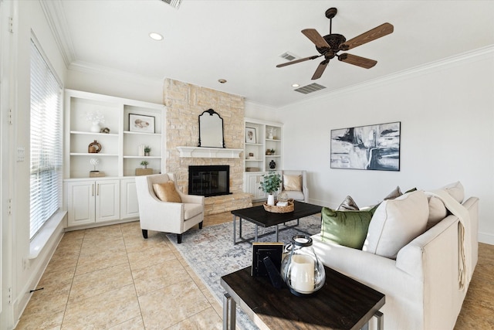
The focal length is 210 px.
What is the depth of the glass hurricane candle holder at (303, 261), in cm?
102.6
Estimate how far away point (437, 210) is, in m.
1.452
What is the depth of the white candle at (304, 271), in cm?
100.1
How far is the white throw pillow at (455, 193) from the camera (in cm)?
194.2
